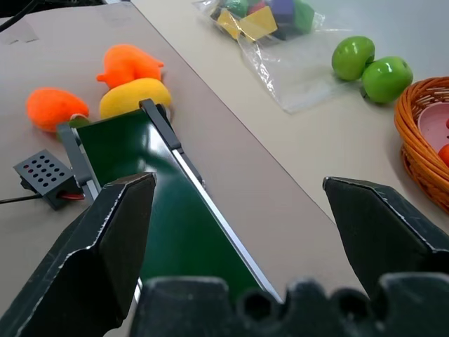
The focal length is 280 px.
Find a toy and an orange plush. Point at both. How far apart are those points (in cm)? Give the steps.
Toy: pixel (122, 100), depth: about 37.2 cm
Orange plush: pixel (52, 107), depth: about 34.9 cm
Difference in the image plane: about 8.2 cm
Depth difference = 37.2 - 34.9 = 2.3 cm
Straight-line distance = sqrt(difference in the image plane^2 + depth difference^2) = sqrt(8.2^2 + 2.3^2) = 8.5 cm
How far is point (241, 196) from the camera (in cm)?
34.1
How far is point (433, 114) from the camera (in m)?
0.416
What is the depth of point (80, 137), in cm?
29.5
